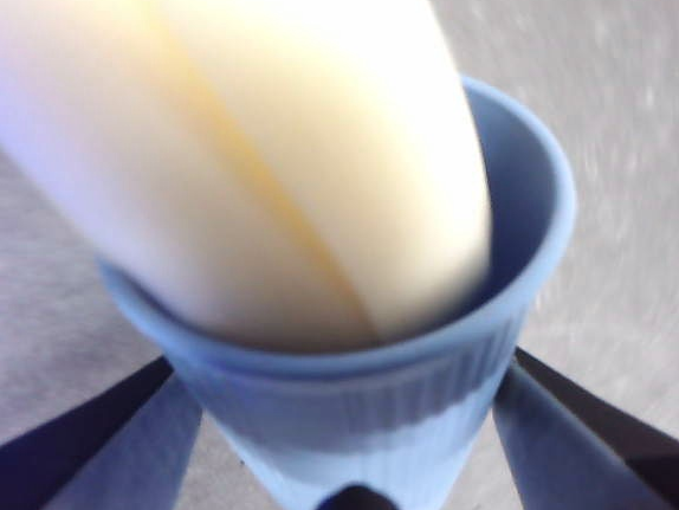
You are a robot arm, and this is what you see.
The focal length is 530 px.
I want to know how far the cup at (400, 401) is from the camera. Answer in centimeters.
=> 7.5 centimeters
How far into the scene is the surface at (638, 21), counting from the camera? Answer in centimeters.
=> 36.2 centimeters
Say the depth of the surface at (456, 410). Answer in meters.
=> 0.087 meters
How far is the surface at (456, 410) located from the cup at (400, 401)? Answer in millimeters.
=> 16 millimeters
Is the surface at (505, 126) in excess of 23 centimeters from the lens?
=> no
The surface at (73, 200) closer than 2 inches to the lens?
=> no
